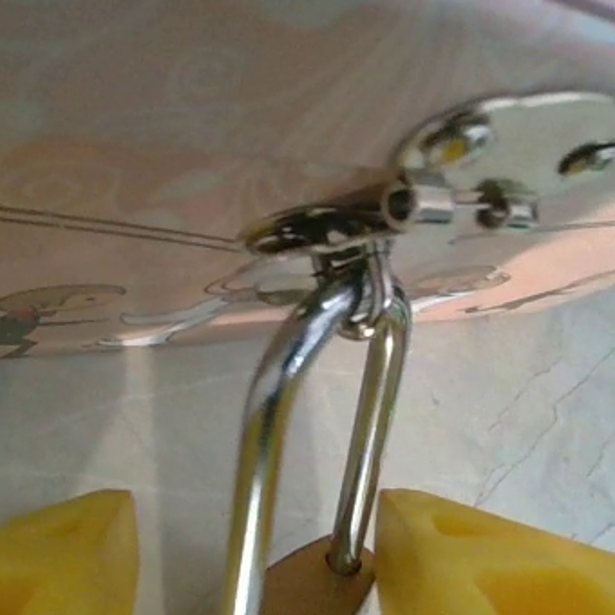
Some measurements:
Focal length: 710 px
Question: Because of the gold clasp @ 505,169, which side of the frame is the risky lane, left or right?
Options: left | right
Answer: right

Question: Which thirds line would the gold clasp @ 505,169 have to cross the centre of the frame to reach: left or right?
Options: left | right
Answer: left

